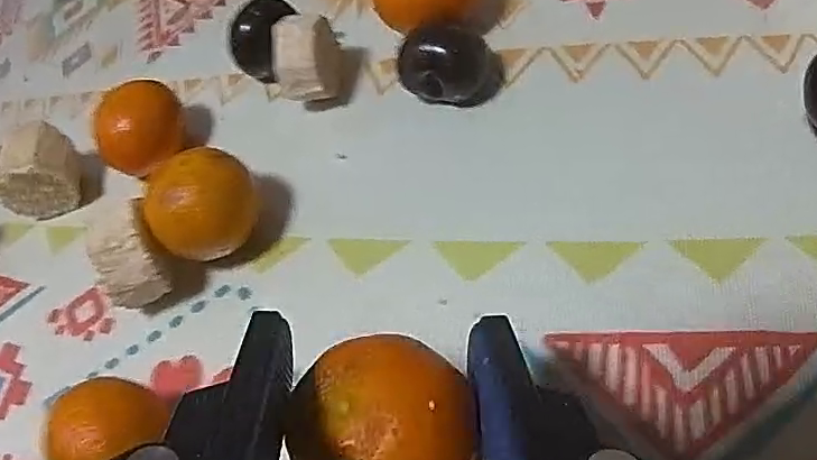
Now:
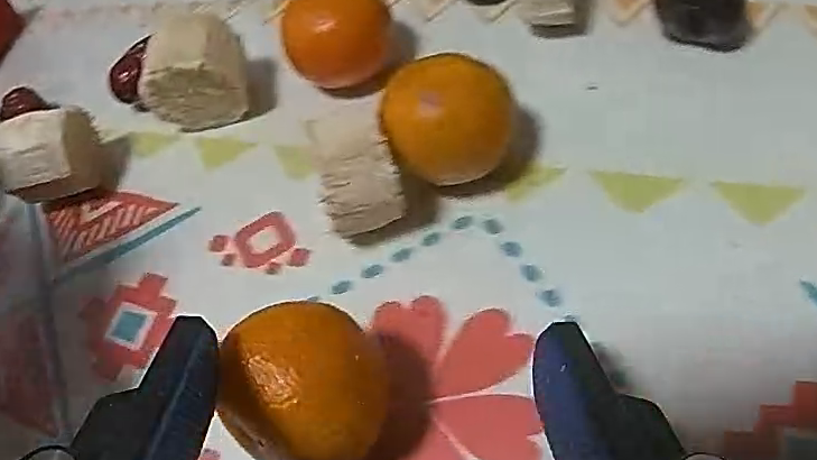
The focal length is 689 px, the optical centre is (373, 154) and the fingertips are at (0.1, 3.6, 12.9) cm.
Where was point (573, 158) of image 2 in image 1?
[315, 227]
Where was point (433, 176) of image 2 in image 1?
[191, 255]
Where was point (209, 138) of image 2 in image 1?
[54, 225]
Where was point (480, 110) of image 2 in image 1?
[218, 195]
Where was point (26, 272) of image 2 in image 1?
out of view
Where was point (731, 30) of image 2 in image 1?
[471, 87]
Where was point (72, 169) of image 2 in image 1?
out of view
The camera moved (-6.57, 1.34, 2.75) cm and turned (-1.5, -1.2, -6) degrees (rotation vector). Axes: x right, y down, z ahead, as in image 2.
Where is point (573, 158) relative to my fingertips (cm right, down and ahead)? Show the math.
Same point in image 1: (315, 227)
Lens distortion: small
Without the rotation = (315, 227) rotated by (1.5, 1.2, 6) degrees = (323, 203)
Shift in x = 323 - 573 = -250 px
Pixels from centre = 323 - 373 = -50 px
Depth = (focal length × move right - pixels from centre × move ahead) / shift = (689 × (-6.57) - (-50) × 2.75) / (-250) = (-4526.73 - (-137.5)) / (-250) = -4389.23 / (-250) = 17.6 cm
Right of the camera ≈ 5.3 cm
Down from the camera ≈ 0.1 cm
From the fingertips = (right, down, depth) - fingertips = (5.3, 0.1, 17.6) - (0.1, 3.6, 12.9) = (5.2, -3.5, 4.7) cm
Between the fingers? no
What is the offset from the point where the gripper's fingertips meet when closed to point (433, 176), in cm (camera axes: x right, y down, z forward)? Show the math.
Same point in image 1: (191, 255)
Lens distortion: small
Without the rotation = (191, 255) rotated by (1.5, 1.2, 6) degrees = (198, 218)
Shift in x = 198 - 433 = -235 px
Pixels from centre = 198 - 373 = -175 px
Depth = (focal length × move right - pixels from centre × move ahead) / shift = (689 × (-6.57) - (-175) × 2.75) / (-235) = (-4526.73 - (-481.25)) / (-235) = -4045.48 / (-235) = 17.2 cm
Right of the camera = (x - centre x) × depth / focal length = (433 - 373) × 17.2 / 689 = 1.5 cm
Down from the camera = (y - centre y) × depth / focal length = (176 - 154) × 17.2 / 689 = 0.5 cm
From the fingertips = (right, down, depth) - fingertips = (1.5, 0.5, 17.2) - (0.1, 3.6, 12.9) = (1.4, -3.1, 4.3) cm
Between the fingers? no
